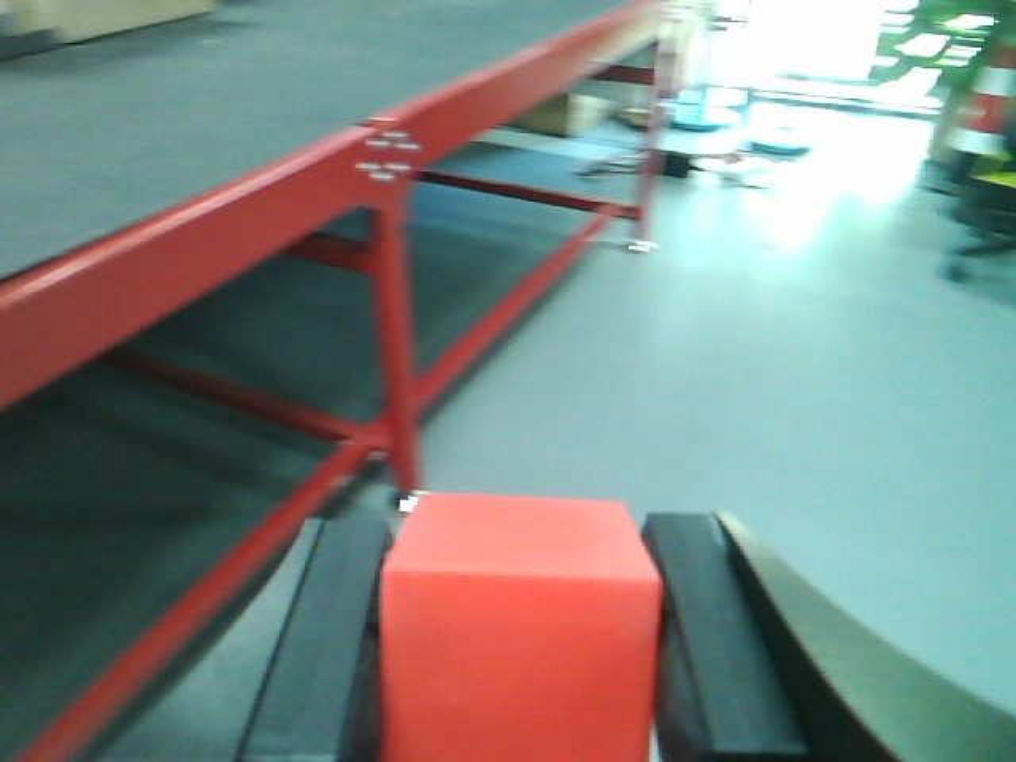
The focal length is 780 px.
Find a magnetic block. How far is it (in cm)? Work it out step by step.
Position in the image: (519, 602)
Endpoints: (381, 627), (658, 627)
Span in pixels = 658 - 381 = 277 px
Real span ≈ 3.5 cm
Distance from the camera = focal length × real span / span in pixels = 780 × 3.5 / 277 = 9.9 cm
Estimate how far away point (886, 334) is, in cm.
219.6
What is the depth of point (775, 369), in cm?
204.7
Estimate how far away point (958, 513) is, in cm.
158.7
